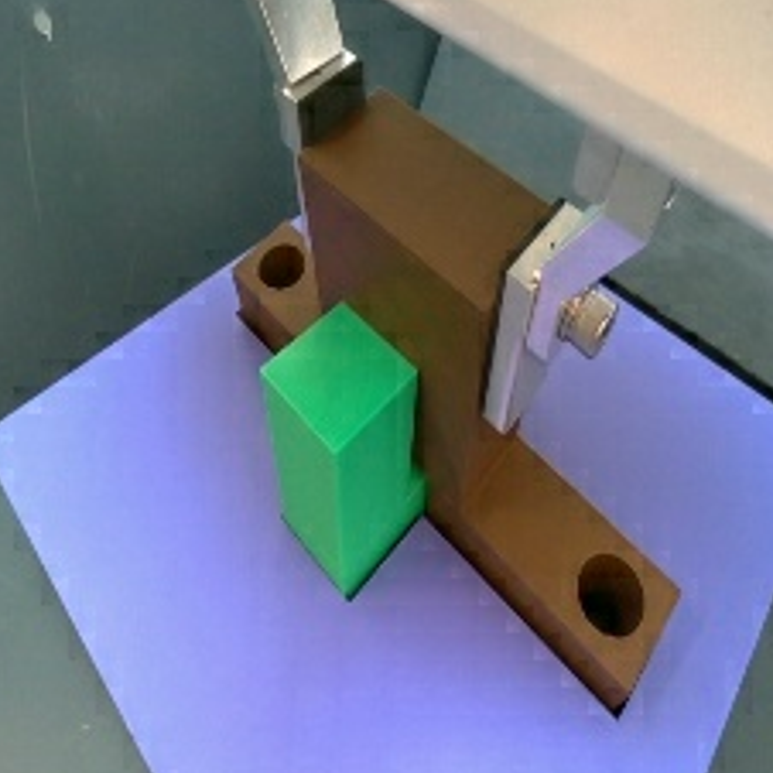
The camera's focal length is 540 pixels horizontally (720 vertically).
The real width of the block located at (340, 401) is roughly 3.9 cm.
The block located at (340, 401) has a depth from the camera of 13.5 cm.
